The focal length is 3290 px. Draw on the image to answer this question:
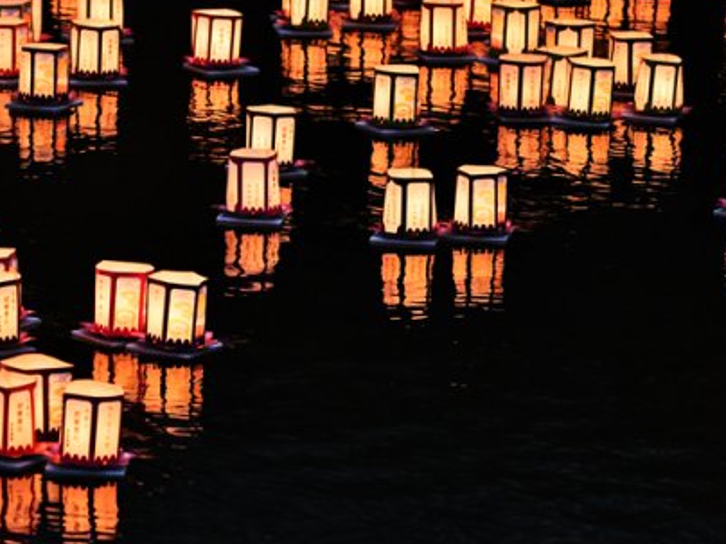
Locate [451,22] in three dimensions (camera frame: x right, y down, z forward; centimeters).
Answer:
(102, -288, 3794)

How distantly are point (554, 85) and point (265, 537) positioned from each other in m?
14.0

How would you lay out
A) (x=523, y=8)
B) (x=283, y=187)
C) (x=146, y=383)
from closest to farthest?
(x=146, y=383) < (x=283, y=187) < (x=523, y=8)

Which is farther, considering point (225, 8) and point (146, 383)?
point (225, 8)

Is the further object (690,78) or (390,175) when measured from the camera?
(690,78)

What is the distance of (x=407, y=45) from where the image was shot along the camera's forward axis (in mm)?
38899

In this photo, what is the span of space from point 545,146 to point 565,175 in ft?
4.35

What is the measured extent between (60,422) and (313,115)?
1186 centimetres

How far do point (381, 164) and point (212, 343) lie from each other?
716 centimetres

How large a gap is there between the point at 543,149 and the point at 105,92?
5.15 metres

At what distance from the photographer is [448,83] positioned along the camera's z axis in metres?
37.1

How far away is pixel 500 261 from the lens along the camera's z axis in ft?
97.0

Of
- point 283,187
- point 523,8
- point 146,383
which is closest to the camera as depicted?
point 146,383

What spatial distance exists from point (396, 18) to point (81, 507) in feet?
59.8

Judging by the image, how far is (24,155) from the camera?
108ft

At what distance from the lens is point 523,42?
37.6 metres

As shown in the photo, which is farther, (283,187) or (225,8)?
(225,8)

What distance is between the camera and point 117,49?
36343 mm

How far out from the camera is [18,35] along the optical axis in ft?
118

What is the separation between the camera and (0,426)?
76.8 feet

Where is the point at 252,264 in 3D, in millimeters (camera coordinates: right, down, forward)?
(-976, -63, 29097)

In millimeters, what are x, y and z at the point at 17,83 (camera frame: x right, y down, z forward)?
(-3766, -2054, 35796)

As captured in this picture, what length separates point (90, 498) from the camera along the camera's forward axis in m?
22.9
